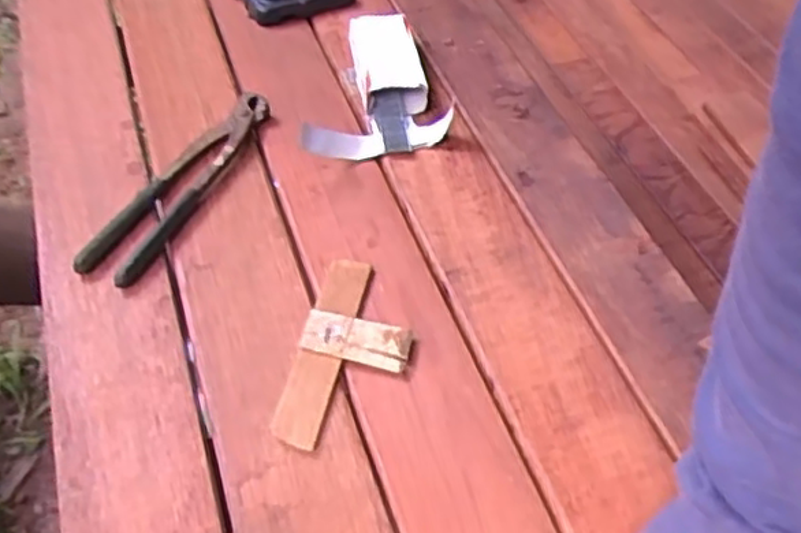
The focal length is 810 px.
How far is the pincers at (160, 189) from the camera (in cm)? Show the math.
Opposite edges: (83, 275), (263, 96)
Real span ≈ 20.7 cm
Apparent span = √((263 - 83)² + (275 - 96)²) = 254 px
Depth = focal length · real span / apparent span = 810 · 20.7 / 254 = 66.0 cm
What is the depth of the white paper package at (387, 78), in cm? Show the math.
Opposite edges: (303, 126), (450, 126)
Real span ≈ 13.6 cm
Apparent span = 450 - 303 = 147 px
Depth = focal length · real span / apparent span = 810 · 13.6 / 147 = 74.9 cm
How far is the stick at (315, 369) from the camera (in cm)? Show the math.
Opposite edges: (352, 260), (289, 446)
Real span ≈ 13.5 cm
Apparent span = √((352 - 289)² + (446 - 260)²) = 196 px
Depth = focal length · real span / apparent span = 810 · 13.5 / 196 = 55.8 cm
